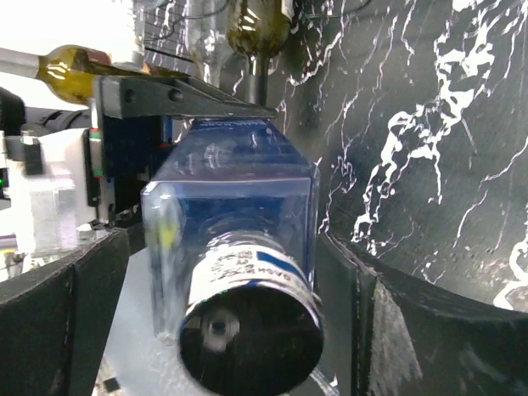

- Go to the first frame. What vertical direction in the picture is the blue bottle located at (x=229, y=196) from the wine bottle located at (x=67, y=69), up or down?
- Down
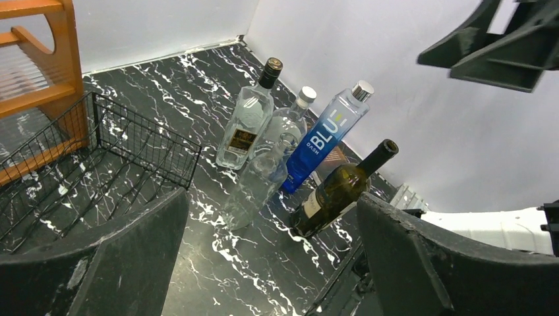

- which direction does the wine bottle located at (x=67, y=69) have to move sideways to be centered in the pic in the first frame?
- Right
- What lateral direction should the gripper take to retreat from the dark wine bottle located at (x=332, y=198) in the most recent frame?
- Left
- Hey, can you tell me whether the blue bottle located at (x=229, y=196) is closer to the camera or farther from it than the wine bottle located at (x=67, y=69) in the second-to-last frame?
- Closer
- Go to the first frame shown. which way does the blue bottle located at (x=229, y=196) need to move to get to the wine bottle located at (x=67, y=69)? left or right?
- Left
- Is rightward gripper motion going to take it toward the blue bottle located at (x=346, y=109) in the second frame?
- Yes
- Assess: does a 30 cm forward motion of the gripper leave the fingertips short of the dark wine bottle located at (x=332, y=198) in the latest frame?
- No
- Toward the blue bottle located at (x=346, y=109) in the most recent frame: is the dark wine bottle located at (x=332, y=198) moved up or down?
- Up
